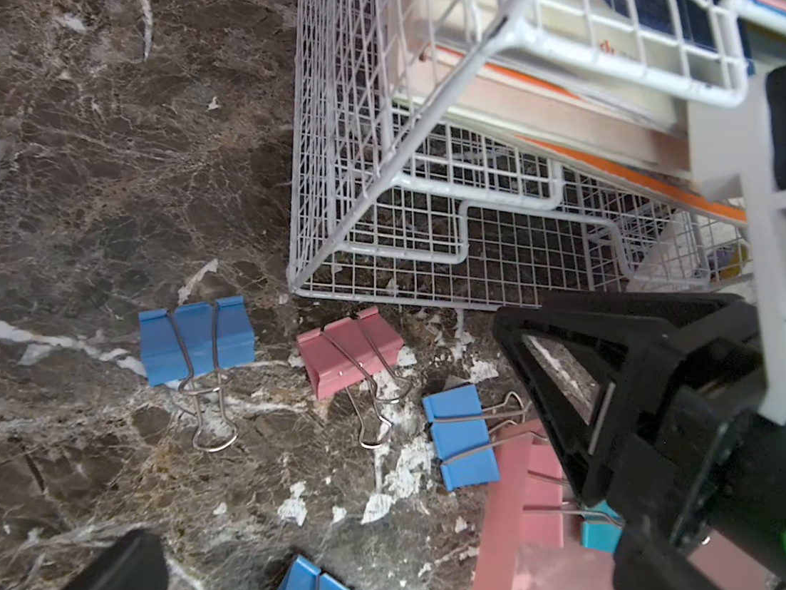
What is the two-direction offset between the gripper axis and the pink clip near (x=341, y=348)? Left 26 millimetres / down 55 millimetres
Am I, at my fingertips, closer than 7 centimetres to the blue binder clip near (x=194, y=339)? No
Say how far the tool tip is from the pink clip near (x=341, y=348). About 161 millimetres
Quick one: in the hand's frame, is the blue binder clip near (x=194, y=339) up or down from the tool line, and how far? Down 35 millimetres
